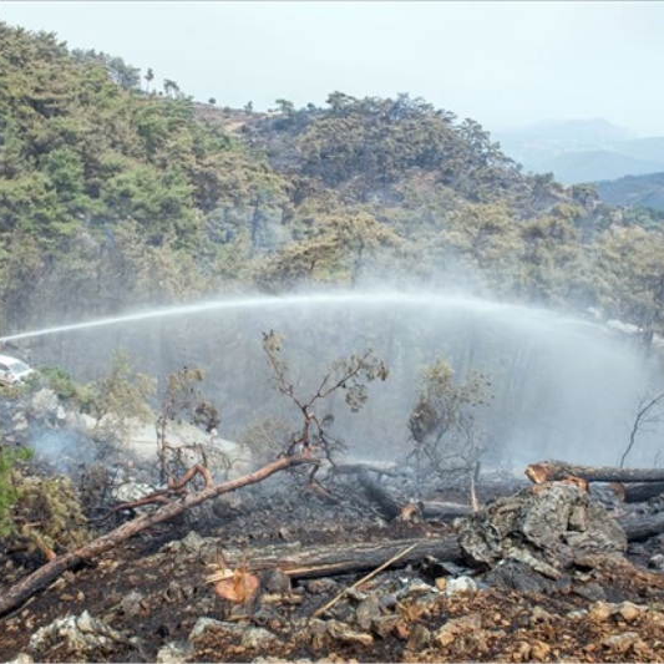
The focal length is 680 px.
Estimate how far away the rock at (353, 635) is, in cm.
565.2
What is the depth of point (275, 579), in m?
7.301
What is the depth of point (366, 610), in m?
6.037
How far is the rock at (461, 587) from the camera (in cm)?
646.5
